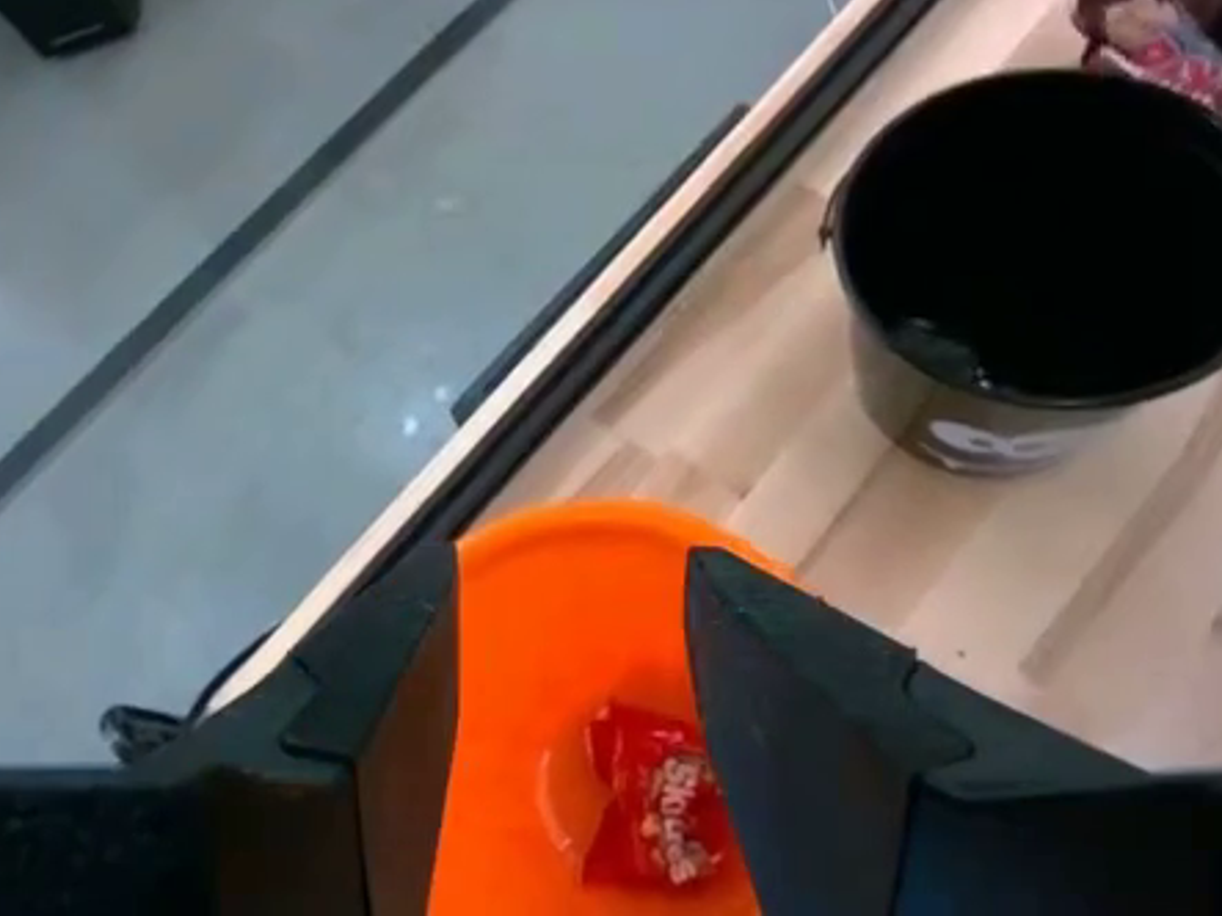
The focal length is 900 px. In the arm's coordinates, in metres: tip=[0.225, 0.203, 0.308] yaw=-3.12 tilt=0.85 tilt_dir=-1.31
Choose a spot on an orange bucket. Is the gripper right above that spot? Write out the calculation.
Orange bucket: at (555, 616)
Going straight down, the gripper lands at: (716, 796)
Offset right in the image ~ -0.052 m
Offset up in the image ~ 0.062 m
Image right, in the arm's axes = (cos(yaw), sin(yaw)) = (cos(-3.12), sin(-3.12)) = (-1.000, -0.022)
Image up, in the arm's axes = (-sin(yaw), cos(yaw)) = (0.022, -1.000)
Move = offset right * image right + offset up * image up = -0.052 * (-1.000, -0.022) + 0.062 * (0.022, -1.000) = (0.053, -0.061) m
New position = tip + move = (0.225, 0.203) + (0.053, -0.061) = (0.278, 0.142) m
Distance to move = sqrt(0.053**2 + (-0.061)**2) = 0.081 m
Lined up (within 0.02 m)? 0.081 >= 0.02, so no
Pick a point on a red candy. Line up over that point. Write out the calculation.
Red candy: at (655, 801)
Going straight down, the gripper lands at: (716, 796)
Offset right in the image ~ -0.023 m
Offset up in the image ~ -0.004 m
Image right, in the arm's axes = (cos(yaw), sin(yaw)) = (cos(-3.12), sin(-3.12)) = (-1.000, -0.022)
Image up, in the arm's axes = (-sin(yaw), cos(yaw)) = (0.022, -1.000)
Move = offset right * image right + offset up * image up = -0.023 * (-1.000, -0.022) + (-0.004) * (0.022, -1.000) = (0.023, 0.005) m
New position = tip + move = (0.225, 0.203) + (0.023, 0.005) = (0.248, 0.208) m
Distance to move = sqrt(0.023**2 + 0.005**2) = 0.024 m
Lined up already (within 0.02 m)? 0.024 >= 0.02, so no
